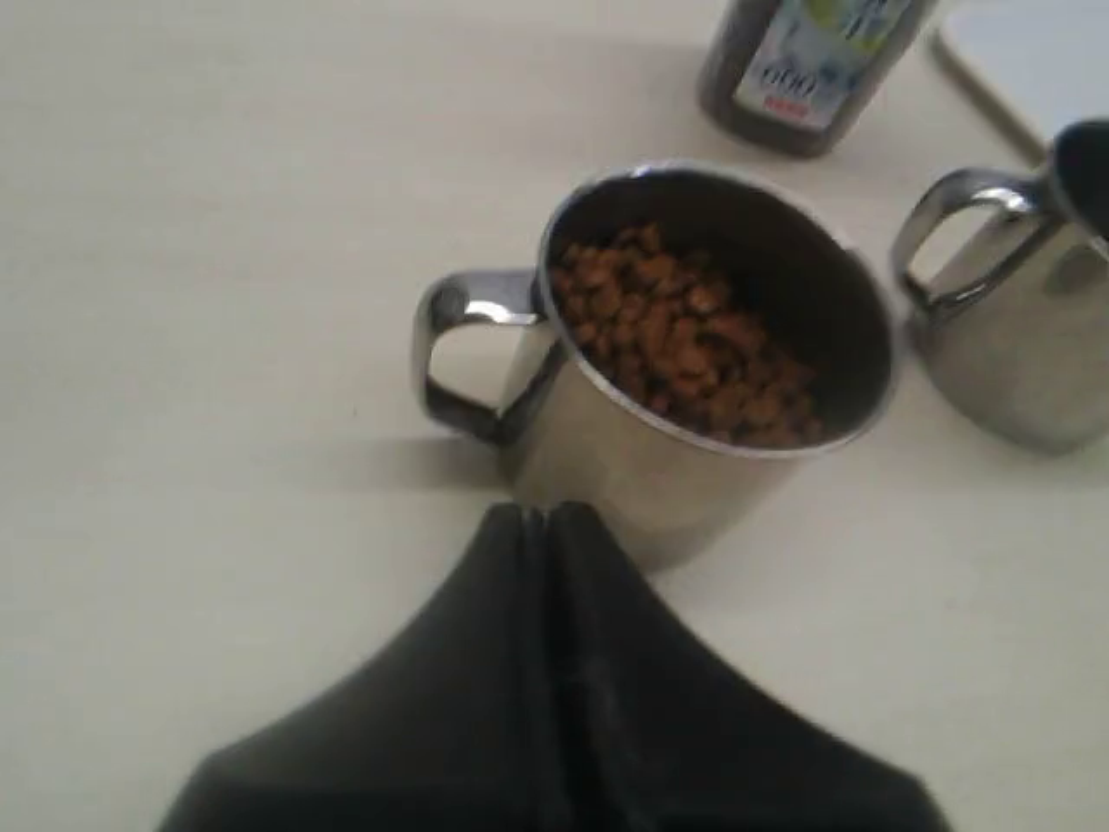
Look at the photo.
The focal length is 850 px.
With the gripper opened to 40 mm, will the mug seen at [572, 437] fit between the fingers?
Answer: No.
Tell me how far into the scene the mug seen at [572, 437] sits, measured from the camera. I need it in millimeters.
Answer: About 187 mm.
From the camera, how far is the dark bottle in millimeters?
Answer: About 309 mm.
